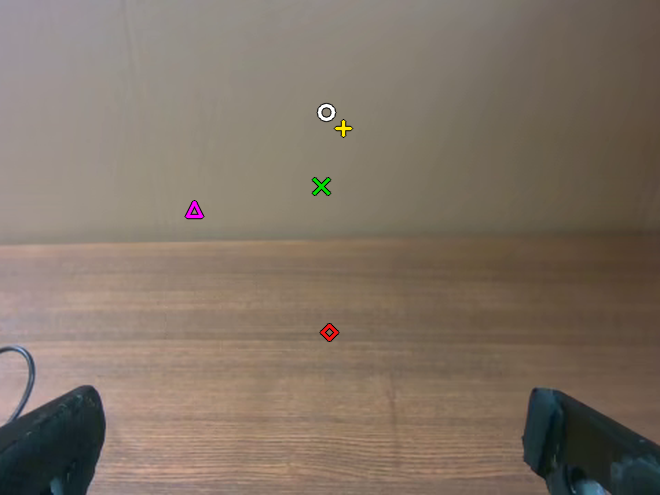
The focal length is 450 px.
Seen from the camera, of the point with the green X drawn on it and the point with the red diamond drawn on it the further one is the point with the green X drawn on it.
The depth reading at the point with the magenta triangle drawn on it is 63 cm.
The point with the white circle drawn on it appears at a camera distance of 58 cm.
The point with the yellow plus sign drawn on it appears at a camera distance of 59 cm.
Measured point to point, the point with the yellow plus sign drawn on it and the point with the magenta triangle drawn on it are 24 cm apart.
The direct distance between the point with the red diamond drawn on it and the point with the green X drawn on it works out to 25 cm.
